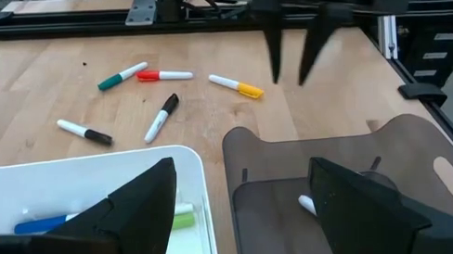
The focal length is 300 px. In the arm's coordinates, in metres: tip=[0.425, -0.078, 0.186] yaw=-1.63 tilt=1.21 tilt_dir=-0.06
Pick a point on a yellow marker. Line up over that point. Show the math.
Yellow marker: pixel (245, 89)
Going straight down, the gripper lands: below the picture
Offset right in the picture ~ 0.037 m
Offset up in the picture ~ 0.279 m
Picture right, in the arm's axes = (cos(yaw), sin(yaw)) = (cos(-1.63), sin(-1.63)) = (-0.059, -0.998)
Picture up, in the arm's axes = (-sin(yaw), cos(yaw)) = (0.998, -0.059)
Move = offset right * picture right + offset up * picture up = 0.037 * (-0.059, -0.998) + 0.279 * (0.998, -0.059) = (0.276, -0.053) m
Target = tip + move = (0.425, -0.078) + (0.276, -0.053) = (0.701, -0.131) m
Distance to move = sqrt(0.276**2 + (-0.053)**2) = 0.281 m
Lined up before the move (within 0.02 m)? 0.281 >= 0.02, so no
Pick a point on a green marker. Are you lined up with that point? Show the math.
Green marker: pixel (126, 74)
Going straight down, the gripper lands: below the picture
Offset right in the picture ~ -0.142 m
Offset up in the picture ~ 0.322 m
Picture right, in the arm's axes = (cos(yaw), sin(yaw)) = (cos(-1.63), sin(-1.63)) = (-0.059, -0.998)
Picture up, in the arm's axes = (-sin(yaw), cos(yaw)) = (0.998, -0.059)
Move = offset right * picture right + offset up * picture up = -0.142 * (-0.059, -0.998) + 0.322 * (0.998, -0.059) = (0.330, 0.123) m
Target = tip + move = (0.425, -0.078) + (0.330, 0.123) = (0.755, 0.045) m
Distance to move = sqrt(0.330**2 + 0.123**2) = 0.352 m
Lined up (within 0.02 m)? 0.352 >= 0.02, so no
